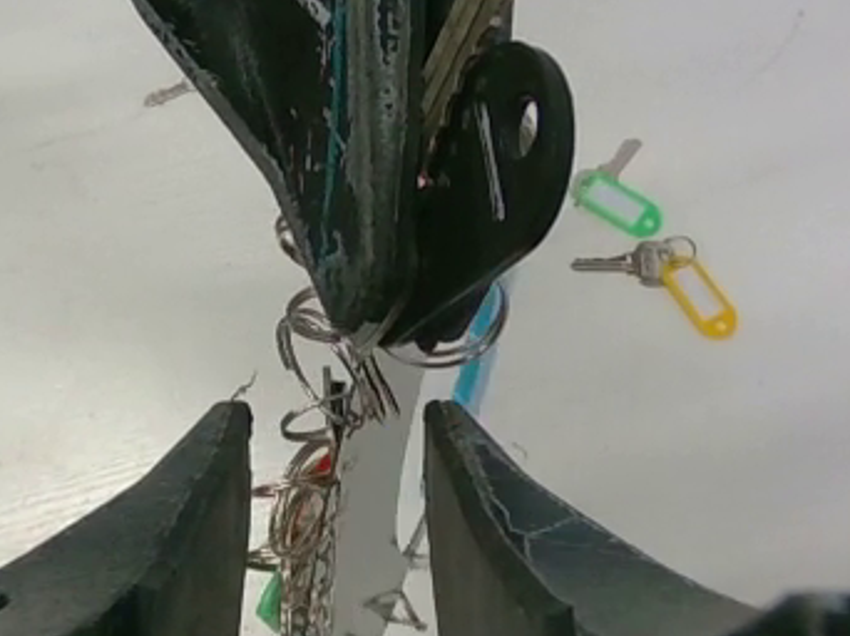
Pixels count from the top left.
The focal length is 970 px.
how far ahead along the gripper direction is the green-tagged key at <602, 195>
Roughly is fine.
12 inches.
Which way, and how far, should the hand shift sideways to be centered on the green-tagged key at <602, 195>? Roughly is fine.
Right: 5 inches.
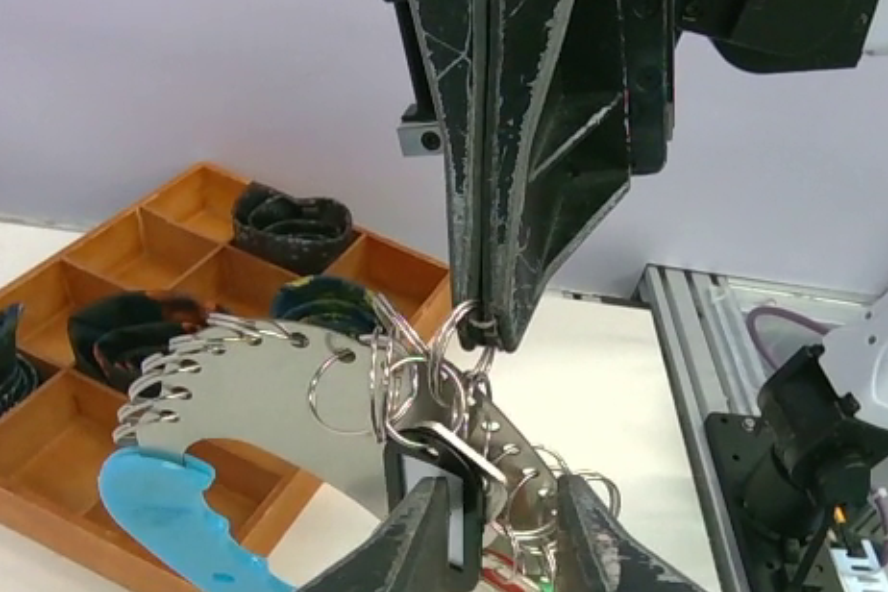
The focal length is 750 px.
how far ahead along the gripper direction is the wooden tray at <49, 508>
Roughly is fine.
5 inches.
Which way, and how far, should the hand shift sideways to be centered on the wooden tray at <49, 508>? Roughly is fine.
Left: 10 inches.
